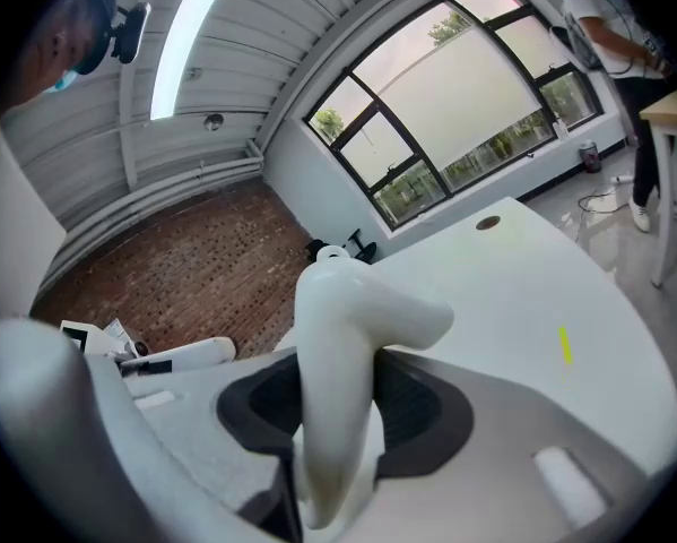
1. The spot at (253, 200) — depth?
241.6 centimeters.
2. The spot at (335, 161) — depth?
214.6 centimeters.
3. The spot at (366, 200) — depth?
231.0 centimeters.
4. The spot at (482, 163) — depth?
144.1 centimeters.
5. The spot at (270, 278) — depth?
221.9 centimeters.
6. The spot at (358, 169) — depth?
221.9 centimeters.
